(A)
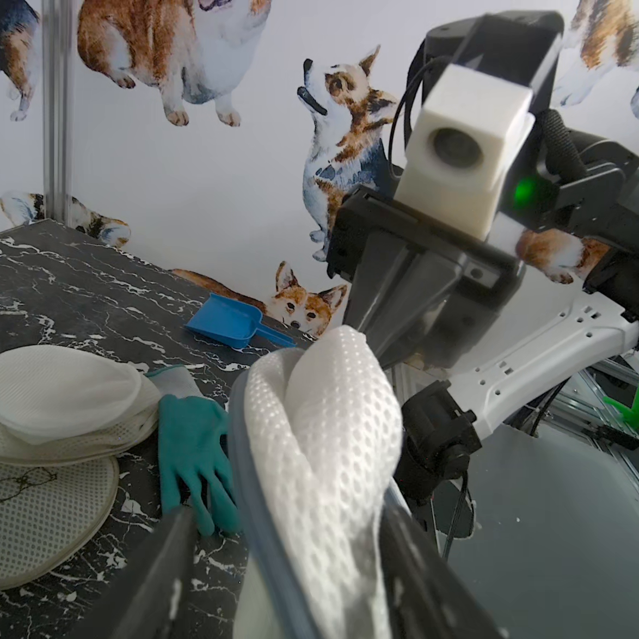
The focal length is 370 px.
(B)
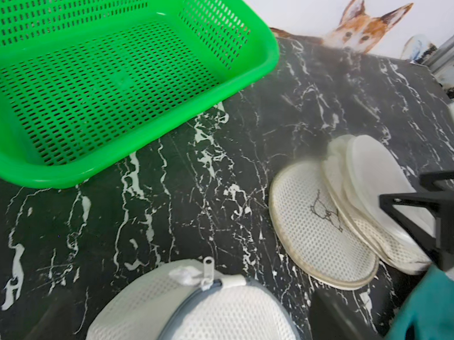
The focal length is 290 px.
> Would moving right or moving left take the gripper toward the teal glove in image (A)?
left
